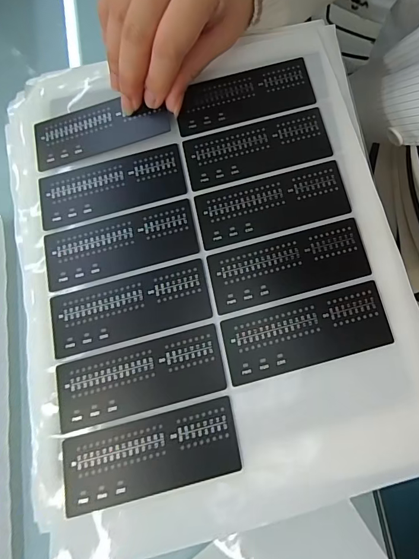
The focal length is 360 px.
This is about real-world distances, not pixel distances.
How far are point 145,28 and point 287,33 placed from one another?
0.104 meters

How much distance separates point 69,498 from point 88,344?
0.076m

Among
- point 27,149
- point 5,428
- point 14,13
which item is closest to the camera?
point 27,149

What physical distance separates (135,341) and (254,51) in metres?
0.202

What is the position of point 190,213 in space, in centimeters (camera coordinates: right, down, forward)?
(-1.0, -4.4, 23.2)

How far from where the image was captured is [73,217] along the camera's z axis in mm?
249

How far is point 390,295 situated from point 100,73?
0.244m

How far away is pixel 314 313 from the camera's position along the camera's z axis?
0.213 metres

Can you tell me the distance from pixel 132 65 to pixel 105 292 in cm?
13.5

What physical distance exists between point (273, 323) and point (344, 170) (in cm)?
10.4

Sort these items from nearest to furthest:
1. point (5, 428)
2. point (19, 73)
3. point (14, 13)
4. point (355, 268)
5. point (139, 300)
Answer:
1. point (355, 268)
2. point (139, 300)
3. point (5, 428)
4. point (14, 13)
5. point (19, 73)

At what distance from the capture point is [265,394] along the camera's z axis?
0.712 ft

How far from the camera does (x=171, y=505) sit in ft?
0.728

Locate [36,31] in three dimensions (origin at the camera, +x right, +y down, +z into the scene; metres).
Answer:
(-0.187, -0.272, 0.386)

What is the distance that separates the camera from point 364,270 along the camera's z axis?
20.7 cm

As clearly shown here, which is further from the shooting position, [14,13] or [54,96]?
[14,13]

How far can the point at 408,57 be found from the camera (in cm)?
22.2

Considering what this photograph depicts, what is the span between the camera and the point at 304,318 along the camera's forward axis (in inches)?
8.43

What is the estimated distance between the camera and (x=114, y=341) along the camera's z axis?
0.784 feet

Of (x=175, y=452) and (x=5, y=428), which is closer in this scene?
(x=175, y=452)

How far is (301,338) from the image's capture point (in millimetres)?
214

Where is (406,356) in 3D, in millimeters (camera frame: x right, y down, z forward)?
(112, 42, 201)

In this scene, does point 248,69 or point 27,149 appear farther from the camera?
point 27,149
